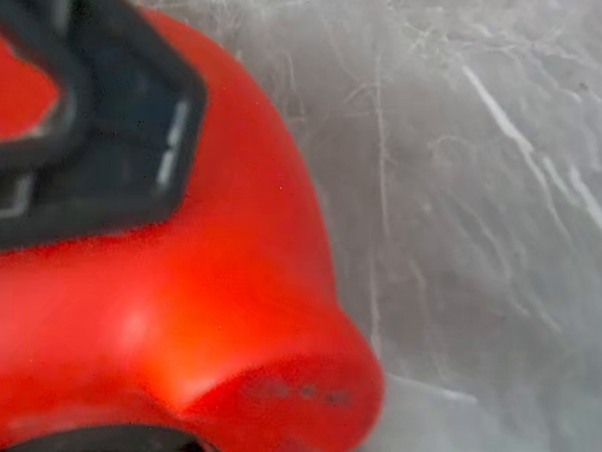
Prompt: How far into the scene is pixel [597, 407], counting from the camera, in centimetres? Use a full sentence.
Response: The range from the camera to pixel [597, 407] is 13.4 centimetres.

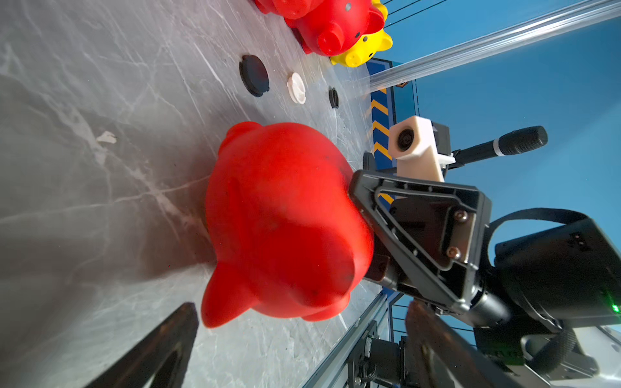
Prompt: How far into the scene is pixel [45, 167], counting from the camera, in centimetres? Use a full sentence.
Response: The range from the camera to pixel [45, 167] is 9.0 centimetres.

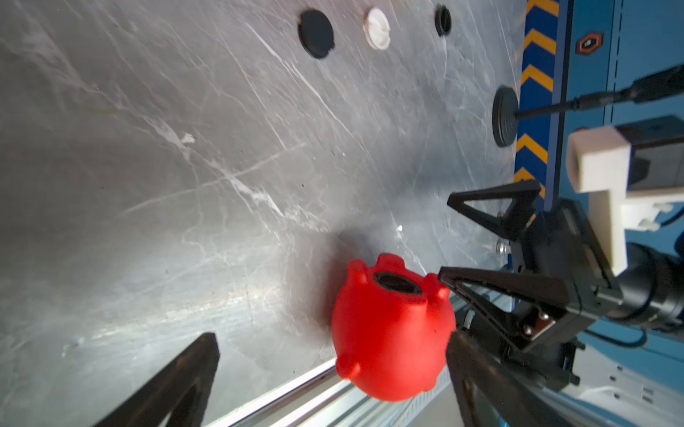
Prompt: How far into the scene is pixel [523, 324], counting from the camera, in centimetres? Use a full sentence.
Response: The range from the camera to pixel [523, 324] is 17.8 centimetres.

